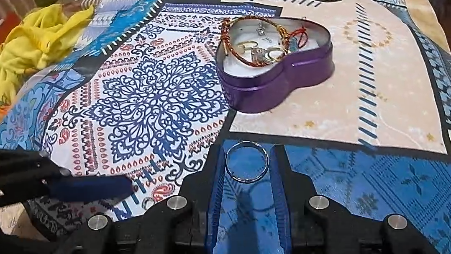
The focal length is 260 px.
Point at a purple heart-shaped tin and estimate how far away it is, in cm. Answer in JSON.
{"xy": [276, 81], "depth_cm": 19.0}
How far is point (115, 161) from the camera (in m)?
0.187
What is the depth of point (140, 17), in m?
0.344
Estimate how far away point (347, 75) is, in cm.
21.0
